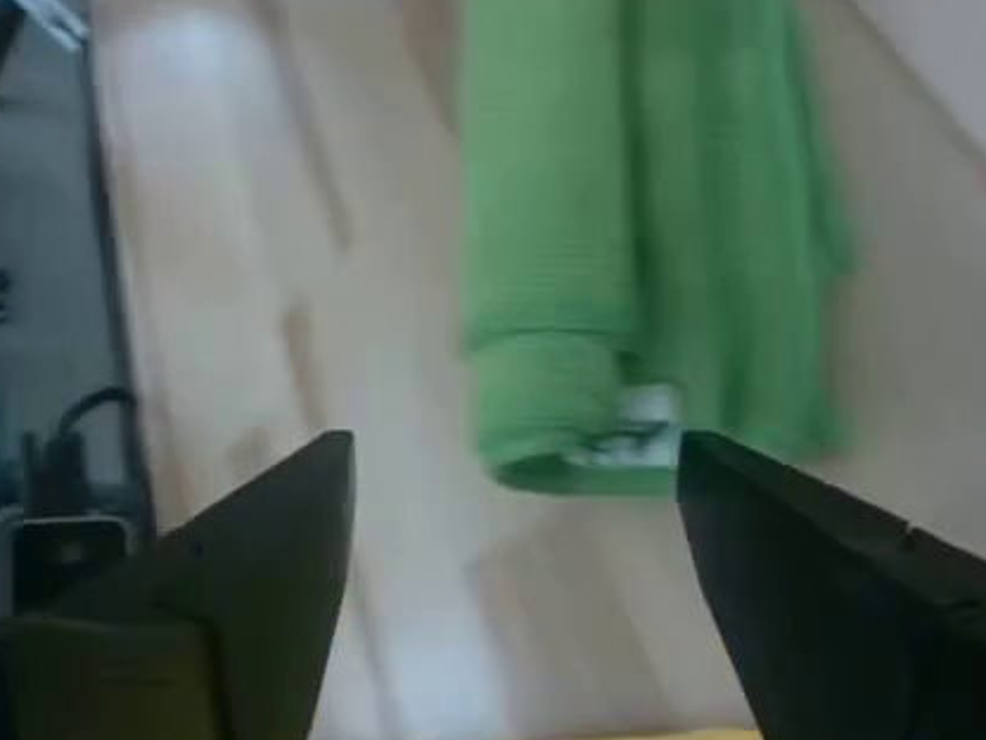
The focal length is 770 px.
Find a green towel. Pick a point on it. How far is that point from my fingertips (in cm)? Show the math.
Where the fingertips would meet: at (512, 457), depth ≈ 10.9 cm
Green towel: at (660, 238), depth ≈ 14.7 cm
Forward = object depth − fingertip depth = 14.7 − 10.9 = 3.8 cm
Right of the fingertips ≈ 3.2 cm
Down from the fingertips ≈ -3.6 cm
Distance = √(forward² + right² + down²) = √(3.8² + 3.2² + (-3.6)²) = 6.1 cm
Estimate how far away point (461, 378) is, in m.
0.192
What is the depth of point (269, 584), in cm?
7.0
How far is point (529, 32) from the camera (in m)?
0.150
